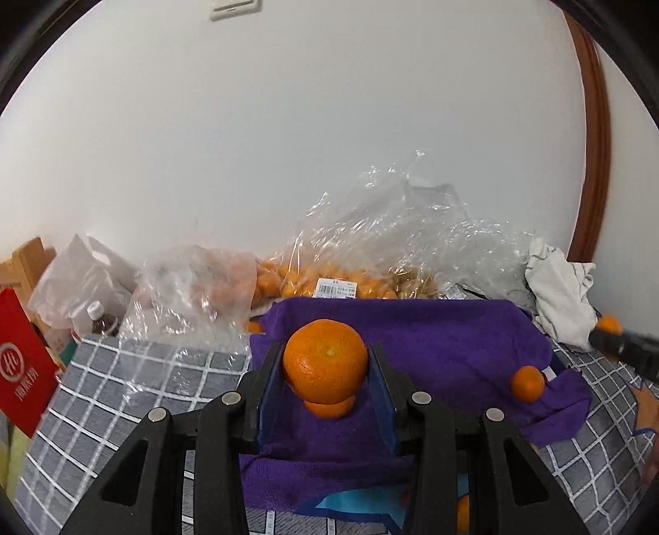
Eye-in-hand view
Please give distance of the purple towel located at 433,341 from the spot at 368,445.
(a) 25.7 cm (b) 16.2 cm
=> b
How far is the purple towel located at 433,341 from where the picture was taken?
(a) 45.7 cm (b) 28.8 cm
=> b
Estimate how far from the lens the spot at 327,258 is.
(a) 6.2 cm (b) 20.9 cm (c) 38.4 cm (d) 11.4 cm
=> c
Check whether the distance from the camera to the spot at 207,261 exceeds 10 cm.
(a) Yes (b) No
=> a
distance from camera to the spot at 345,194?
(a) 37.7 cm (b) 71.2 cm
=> a
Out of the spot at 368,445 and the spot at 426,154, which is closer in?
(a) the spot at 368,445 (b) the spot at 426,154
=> a
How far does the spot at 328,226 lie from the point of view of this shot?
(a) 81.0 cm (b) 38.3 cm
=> b
